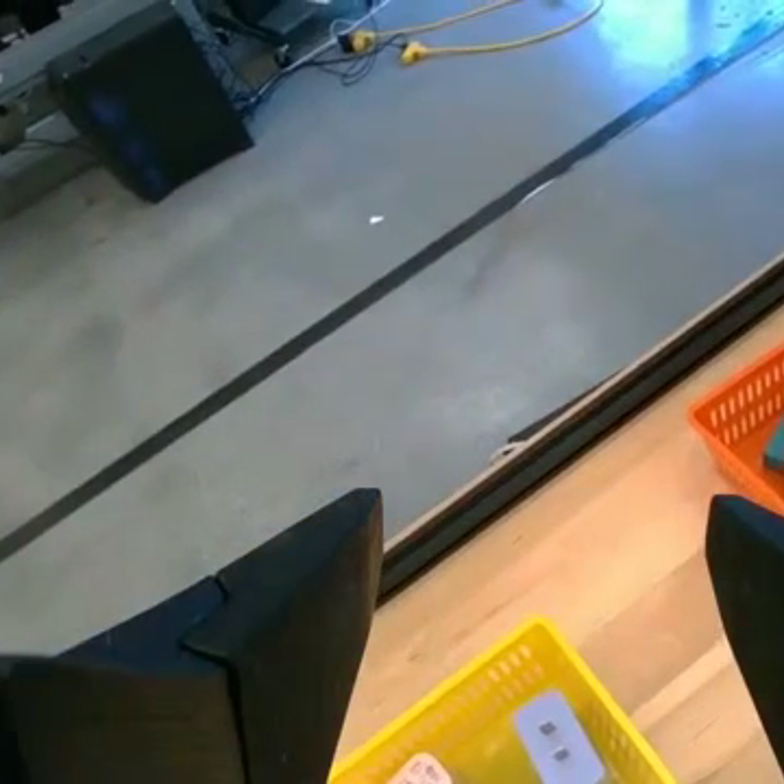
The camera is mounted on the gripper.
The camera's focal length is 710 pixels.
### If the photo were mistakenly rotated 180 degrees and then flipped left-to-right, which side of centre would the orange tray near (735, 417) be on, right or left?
right

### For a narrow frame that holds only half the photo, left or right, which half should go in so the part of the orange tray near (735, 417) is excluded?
left

